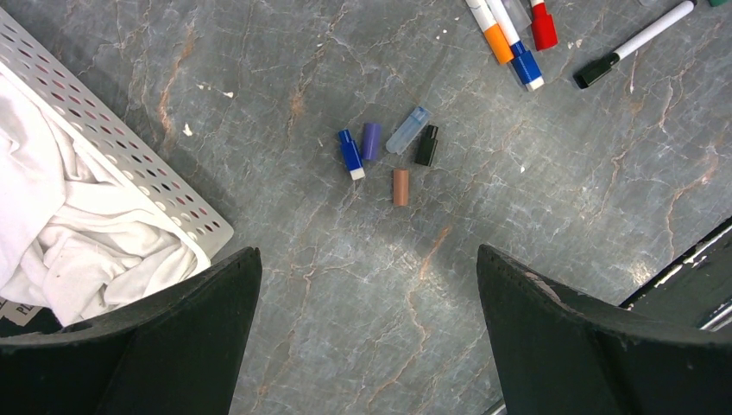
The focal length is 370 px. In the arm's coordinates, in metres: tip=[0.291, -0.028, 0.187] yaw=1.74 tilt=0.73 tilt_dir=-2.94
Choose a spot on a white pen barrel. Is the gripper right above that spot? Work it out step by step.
White pen barrel: pixel (636, 38)
Spot straight below the gripper: (374, 199)
Gap right in the image ≈ 0.212 m
Gap up in the image ≈ 0.130 m
Image right, in the arm's axes = (cos(yaw), sin(yaw)) = (cos(1.74), sin(1.74)) = (-0.168, 0.986)
Image up, in the arm's axes = (-sin(yaw), cos(yaw)) = (-0.986, -0.168)
Move = gap right × image right + gap up × image up = 0.212 × (-0.168, 0.986) + 0.130 × (-0.986, -0.168) = (-0.164, 0.187) m
Goal = tip + move = (0.291, -0.028) + (-0.164, 0.187) = (0.127, 0.159) m
Distance to move = √((-0.164)² + 0.187²) = 0.249 m
Lined up (within 0.02 m)? 0.249 ≥ 0.02, so no
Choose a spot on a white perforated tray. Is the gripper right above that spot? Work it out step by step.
White perforated tray: pixel (31, 69)
Spot straight below the gripper: (374, 199)
Gap right in the image ≈ -0.235 m
Gap up in the image ≈ 0.099 m
Image right, in the arm's axes = (cos(yaw), sin(yaw)) = (cos(1.74), sin(1.74)) = (-0.168, 0.986)
Image up, in the arm's axes = (-sin(yaw), cos(yaw)) = (-0.986, -0.168)
Move = gap right × image right + gap up × image up = -0.235 × (-0.168, 0.986) + 0.099 × (-0.986, -0.168) = (-0.058, -0.248) m
Goal = tip + move = (0.291, -0.028) + (-0.058, -0.248) = (0.233, -0.276) m
Distance to move = √((-0.058)² + (-0.248)²) = 0.255 m
Lined up (within 0.02 m)? 0.255 ≥ 0.02, so no
